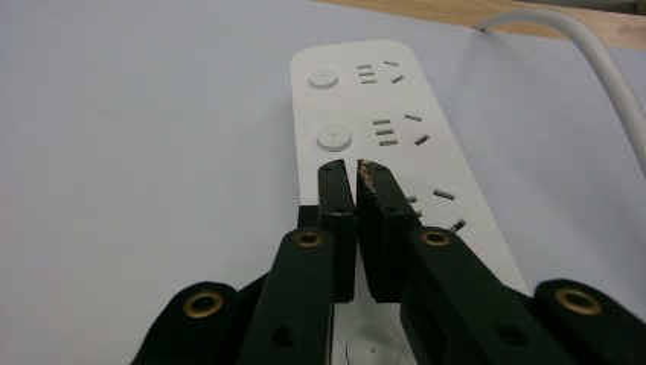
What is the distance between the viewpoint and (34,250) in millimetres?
151

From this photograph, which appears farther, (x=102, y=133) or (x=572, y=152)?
(x=102, y=133)

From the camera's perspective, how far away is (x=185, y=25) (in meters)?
0.288

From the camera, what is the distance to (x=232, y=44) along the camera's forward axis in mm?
260

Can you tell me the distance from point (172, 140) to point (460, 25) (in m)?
0.238

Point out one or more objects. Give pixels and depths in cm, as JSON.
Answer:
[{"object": "white power strip", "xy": [381, 130], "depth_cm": 13.9}]

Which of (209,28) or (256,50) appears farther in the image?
(209,28)

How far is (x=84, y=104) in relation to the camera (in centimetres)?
22.2

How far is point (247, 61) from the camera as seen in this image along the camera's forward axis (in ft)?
0.792

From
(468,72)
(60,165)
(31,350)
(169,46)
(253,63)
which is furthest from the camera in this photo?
(169,46)

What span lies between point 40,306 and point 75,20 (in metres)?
0.296

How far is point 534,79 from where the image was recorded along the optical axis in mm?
205

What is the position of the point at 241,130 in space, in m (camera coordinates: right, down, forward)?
(-0.047, -0.031, 0.193)

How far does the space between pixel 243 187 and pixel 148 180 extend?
52 millimetres

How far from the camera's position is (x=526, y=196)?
0.496 ft

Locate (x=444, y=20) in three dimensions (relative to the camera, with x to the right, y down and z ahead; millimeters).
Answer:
(102, -136, 274)

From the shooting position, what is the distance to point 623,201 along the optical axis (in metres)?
0.147

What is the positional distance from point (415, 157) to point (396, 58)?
6.9cm
